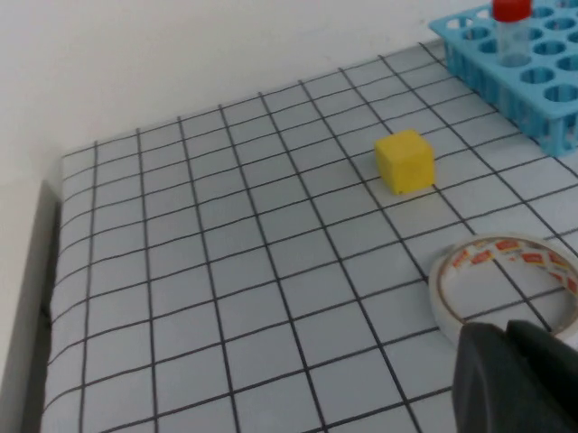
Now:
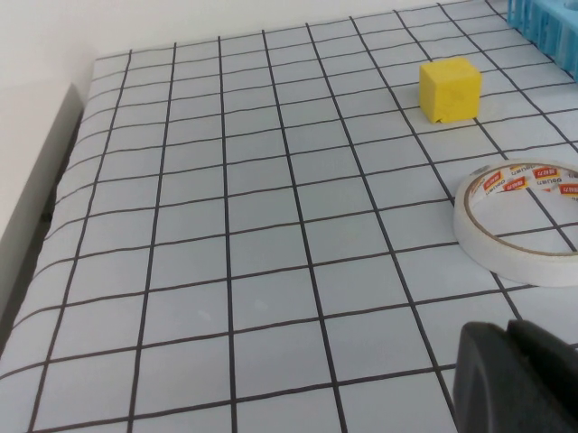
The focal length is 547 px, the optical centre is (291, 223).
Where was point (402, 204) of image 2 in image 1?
[381, 288]
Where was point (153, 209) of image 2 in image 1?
[147, 322]
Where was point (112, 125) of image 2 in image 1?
[92, 231]
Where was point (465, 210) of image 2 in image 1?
[439, 296]
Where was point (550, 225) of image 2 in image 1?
[519, 298]
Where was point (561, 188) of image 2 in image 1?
[524, 257]
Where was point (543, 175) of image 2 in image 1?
[505, 247]
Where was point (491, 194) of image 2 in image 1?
[461, 270]
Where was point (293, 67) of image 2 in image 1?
[256, 143]
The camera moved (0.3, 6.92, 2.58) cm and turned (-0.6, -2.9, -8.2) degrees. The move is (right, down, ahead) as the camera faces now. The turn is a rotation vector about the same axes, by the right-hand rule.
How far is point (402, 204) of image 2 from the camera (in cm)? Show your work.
Match in image 1: (381, 288)
Lens distortion: small
With the camera's turn undone = (381, 288) rotated by (0.6, 2.9, 8.2) degrees = (400, 297)
Parallax in y = 297 - 204 = 93 px
Pixels from centre = 297 - 223 = 74 px
Depth = (focal length * move down - pixels from centre * move ahead) / parallax = (547 * 6.92 - 74 * 2.58) / 93 = (3785.24 - 190.92) / 93 = 3594.32 / 93 = 38.6 cm
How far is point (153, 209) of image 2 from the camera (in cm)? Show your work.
Match in image 1: (147, 322)
Lens distortion: small
With the camera's turn undone = (147, 322) rotated by (0.6, 2.9, 8.2) degrees = (164, 296)
Parallax in y = 296 - 209 = 87 px
Pixels from centre = 296 - 223 = 73 px
Depth = (focal length * move down - pixels from centre * move ahead) / parallax = (547 * 6.92 - 73 * 2.58) / 87 = (3785.24 - 188.34) / 87 = 3596.9 / 87 = 41.3 cm
